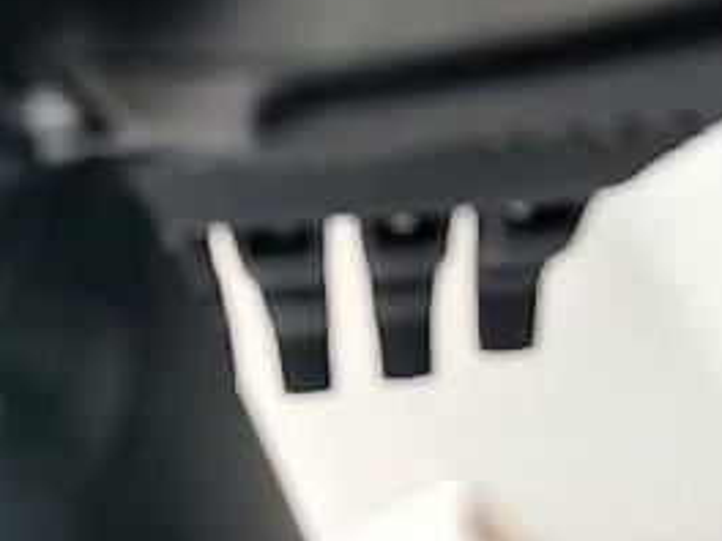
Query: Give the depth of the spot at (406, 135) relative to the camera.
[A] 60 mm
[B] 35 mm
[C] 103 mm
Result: A
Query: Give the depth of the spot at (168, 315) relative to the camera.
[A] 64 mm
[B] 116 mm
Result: A
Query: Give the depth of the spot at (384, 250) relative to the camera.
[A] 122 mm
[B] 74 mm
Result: A
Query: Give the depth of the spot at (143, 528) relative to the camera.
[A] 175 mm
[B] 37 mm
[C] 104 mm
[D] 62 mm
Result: D
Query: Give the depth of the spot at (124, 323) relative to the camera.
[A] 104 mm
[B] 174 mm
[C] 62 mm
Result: C
